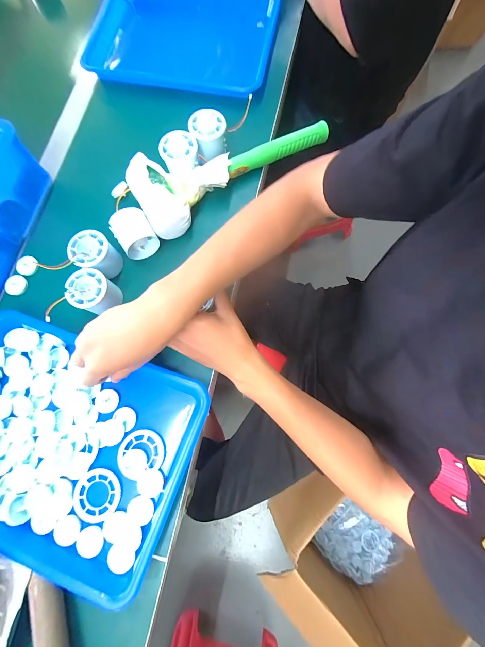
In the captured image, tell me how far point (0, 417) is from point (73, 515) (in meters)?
0.160

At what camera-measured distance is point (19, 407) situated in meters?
0.340

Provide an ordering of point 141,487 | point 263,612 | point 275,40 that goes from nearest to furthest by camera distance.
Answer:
1. point 141,487
2. point 275,40
3. point 263,612

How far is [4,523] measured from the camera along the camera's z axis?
0.302 meters

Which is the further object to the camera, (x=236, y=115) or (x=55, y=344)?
(x=236, y=115)

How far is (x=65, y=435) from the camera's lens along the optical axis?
12.96 inches

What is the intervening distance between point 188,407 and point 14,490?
0.231m

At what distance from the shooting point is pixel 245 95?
452 millimetres

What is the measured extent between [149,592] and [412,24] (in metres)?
0.971

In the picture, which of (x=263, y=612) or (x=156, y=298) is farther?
(x=263, y=612)

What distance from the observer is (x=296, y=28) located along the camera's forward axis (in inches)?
20.14

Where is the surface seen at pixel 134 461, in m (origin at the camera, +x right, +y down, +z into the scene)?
(-0.138, 0.176, 0.324)

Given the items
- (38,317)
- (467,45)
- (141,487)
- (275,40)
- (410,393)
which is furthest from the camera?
(467,45)

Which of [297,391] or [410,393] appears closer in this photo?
[410,393]

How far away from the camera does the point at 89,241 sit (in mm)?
356

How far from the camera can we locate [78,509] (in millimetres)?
313

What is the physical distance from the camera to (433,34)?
19.36 inches

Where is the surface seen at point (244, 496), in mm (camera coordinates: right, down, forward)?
(3, 346, 508)

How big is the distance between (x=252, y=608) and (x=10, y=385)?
114.3 cm

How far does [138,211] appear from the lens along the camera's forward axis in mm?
373

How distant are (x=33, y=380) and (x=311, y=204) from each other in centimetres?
42.6

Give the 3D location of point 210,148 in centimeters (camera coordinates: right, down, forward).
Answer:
(-5.0, -27.8, 40.3)

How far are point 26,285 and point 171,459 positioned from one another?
1.143 feet
